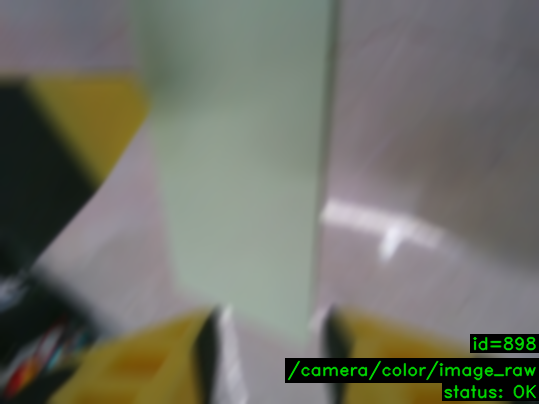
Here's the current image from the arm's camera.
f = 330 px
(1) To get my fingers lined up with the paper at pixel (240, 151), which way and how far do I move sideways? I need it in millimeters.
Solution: 13 millimeters to the left
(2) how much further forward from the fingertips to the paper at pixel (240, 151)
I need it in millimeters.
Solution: 74 millimeters
